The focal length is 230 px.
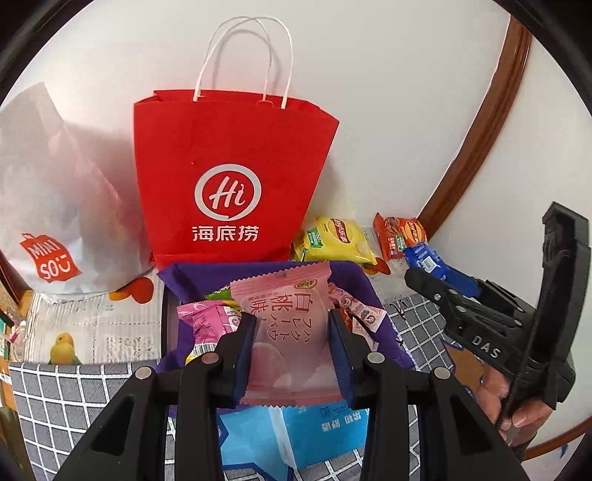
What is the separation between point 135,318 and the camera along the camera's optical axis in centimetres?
27.0

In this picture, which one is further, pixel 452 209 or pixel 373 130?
pixel 452 209

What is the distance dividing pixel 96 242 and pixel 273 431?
1.053ft

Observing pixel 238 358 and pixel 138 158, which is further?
pixel 138 158

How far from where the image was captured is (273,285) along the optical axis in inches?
4.53

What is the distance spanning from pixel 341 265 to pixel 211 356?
1.182 feet

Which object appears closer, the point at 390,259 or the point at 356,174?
the point at 356,174

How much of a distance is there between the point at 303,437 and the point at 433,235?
66.4 centimetres

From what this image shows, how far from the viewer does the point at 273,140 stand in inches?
8.99

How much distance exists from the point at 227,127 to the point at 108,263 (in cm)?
24.0

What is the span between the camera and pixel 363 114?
34.0cm

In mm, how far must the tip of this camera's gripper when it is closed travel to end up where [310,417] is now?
153

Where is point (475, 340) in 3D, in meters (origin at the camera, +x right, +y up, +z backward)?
(0.109, -0.050, -0.096)

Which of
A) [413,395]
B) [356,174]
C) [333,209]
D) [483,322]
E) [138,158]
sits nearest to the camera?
[413,395]

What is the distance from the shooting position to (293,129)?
223mm

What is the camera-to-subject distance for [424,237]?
0.563 metres

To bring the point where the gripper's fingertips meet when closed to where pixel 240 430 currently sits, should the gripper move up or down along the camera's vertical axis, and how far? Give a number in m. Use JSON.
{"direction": "down", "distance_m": 0.175}

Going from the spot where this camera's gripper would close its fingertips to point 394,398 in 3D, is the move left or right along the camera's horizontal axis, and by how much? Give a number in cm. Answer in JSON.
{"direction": "right", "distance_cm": 3.1}

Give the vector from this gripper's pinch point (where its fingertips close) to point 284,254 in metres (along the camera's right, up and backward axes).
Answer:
(-0.012, 0.039, -0.248)

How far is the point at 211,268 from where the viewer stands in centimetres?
33.4

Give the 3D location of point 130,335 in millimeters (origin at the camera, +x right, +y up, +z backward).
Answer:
(-229, -111, -249)

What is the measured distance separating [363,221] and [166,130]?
19.58 inches

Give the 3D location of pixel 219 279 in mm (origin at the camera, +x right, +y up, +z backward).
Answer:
(-113, -36, -343)

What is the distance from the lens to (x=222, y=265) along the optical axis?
0.340 metres

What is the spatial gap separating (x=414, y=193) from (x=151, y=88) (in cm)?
62.8

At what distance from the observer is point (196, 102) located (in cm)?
17.1

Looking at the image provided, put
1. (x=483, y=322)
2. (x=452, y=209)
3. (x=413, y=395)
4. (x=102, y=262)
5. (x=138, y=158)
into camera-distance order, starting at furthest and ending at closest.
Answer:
1. (x=452, y=209)
2. (x=102, y=262)
3. (x=138, y=158)
4. (x=483, y=322)
5. (x=413, y=395)
